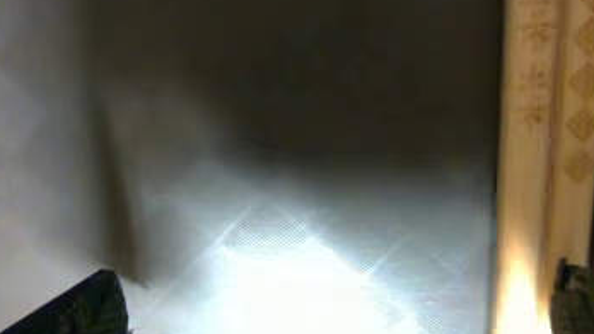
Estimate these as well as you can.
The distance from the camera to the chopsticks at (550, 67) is 3.3 in.
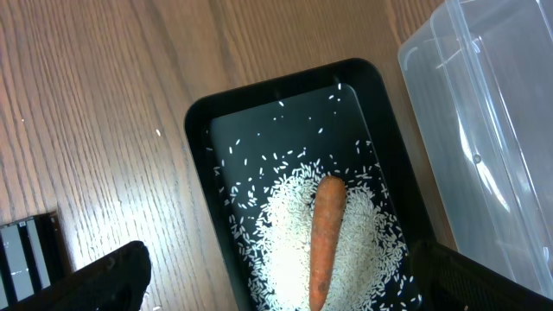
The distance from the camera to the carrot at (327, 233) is 10.2 in.
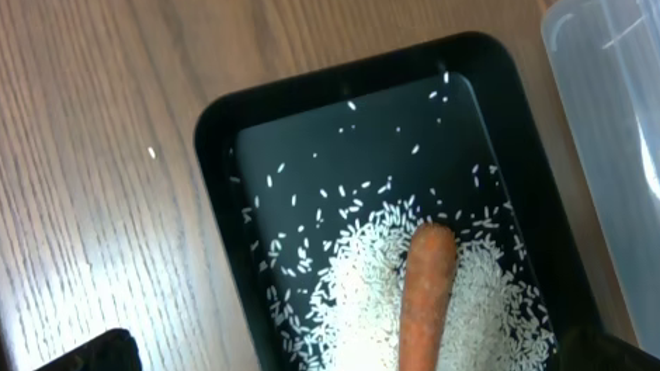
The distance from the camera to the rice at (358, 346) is 10.7 in.
